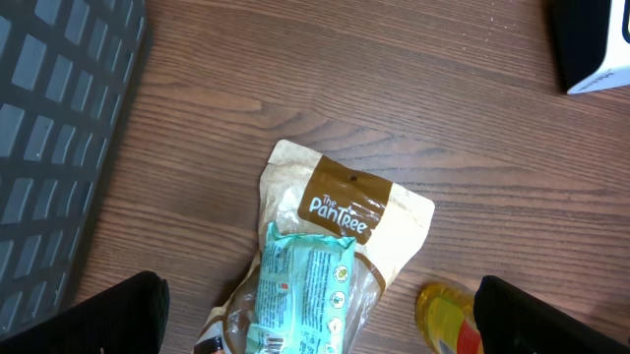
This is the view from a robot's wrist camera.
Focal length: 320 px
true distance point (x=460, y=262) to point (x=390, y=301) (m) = 0.08
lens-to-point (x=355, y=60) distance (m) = 0.32
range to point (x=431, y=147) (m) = 0.32
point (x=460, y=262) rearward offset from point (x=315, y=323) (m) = 0.07
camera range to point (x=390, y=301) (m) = 0.31
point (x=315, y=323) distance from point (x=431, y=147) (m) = 0.20
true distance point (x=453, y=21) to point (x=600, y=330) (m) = 0.35
